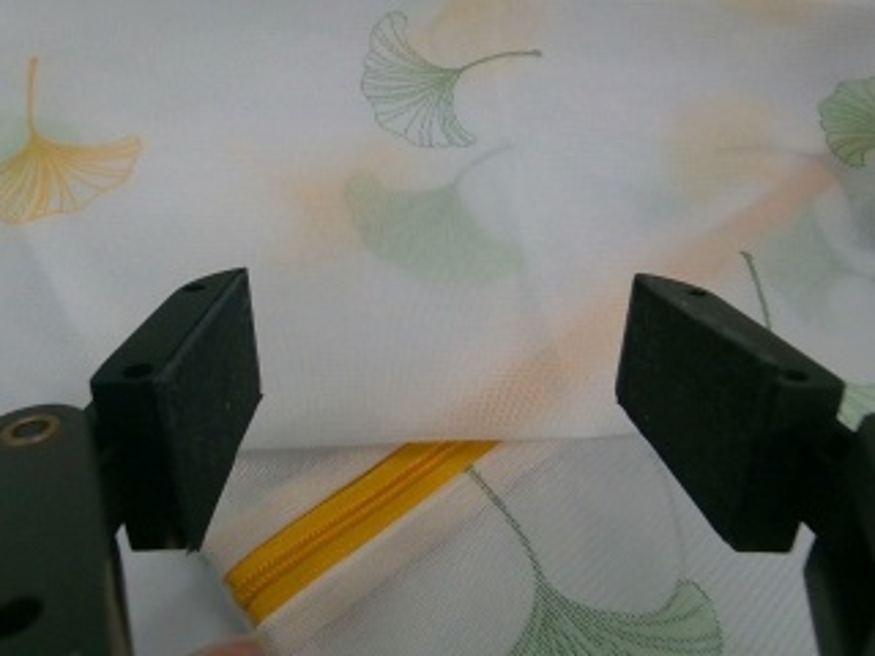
Q: At what distance from the camera does the orange zip at (367, 515) appear (cm)?
A: Approx. 12.4 centimeters.
Q: Before I do anything, I need to know how wide the orange zip at (367, 515) is. I need it in cm.
A: Approx. 1.2 centimeters.
Q: What's the 3D distance the cloth at (408, 247) to the orange zip at (367, 515) (cm)?
A: Approx. 7.3 centimeters.
Q: Give me the range from the camera to the cloth at (408, 247). I need it in cm.
A: Approx. 16.3 centimeters.
Q: Report the longest visible dimension of the orange zip at (367, 515). I need it in cm.
A: Approx. 5.5 centimeters.
